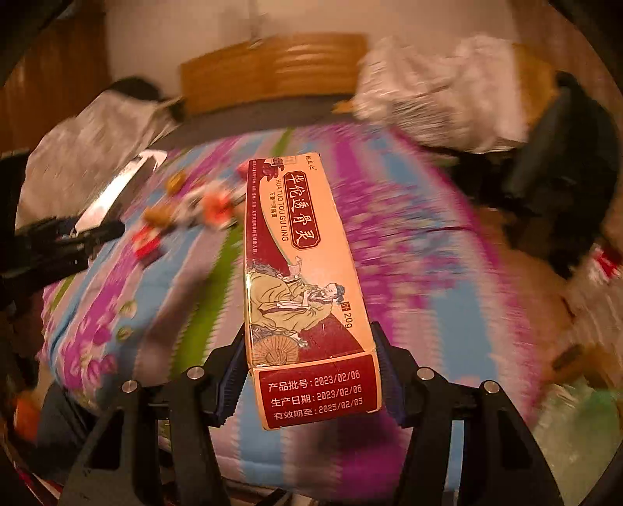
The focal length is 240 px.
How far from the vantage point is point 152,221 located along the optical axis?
39.9 centimetres

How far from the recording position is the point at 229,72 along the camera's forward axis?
133.6cm

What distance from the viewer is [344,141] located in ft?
2.334

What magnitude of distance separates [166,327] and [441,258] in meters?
0.411

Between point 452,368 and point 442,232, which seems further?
point 442,232

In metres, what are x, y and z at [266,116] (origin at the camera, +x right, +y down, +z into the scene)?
(-0.242, -0.813, 1.103)

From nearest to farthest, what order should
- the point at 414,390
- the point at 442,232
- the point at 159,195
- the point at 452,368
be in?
1. the point at 414,390
2. the point at 452,368
3. the point at 442,232
4. the point at 159,195

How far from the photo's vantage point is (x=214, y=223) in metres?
0.403

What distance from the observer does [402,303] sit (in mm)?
281

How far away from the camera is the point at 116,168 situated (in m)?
1.107

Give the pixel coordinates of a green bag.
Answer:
(576,424)

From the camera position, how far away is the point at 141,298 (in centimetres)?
32.2

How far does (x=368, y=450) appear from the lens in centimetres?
17.5

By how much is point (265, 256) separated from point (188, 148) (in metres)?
1.076

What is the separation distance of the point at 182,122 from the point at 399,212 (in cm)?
192.5

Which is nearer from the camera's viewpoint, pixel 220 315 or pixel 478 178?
pixel 220 315

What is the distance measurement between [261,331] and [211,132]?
1296 mm

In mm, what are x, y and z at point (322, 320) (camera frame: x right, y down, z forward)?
(5, 23, 101)
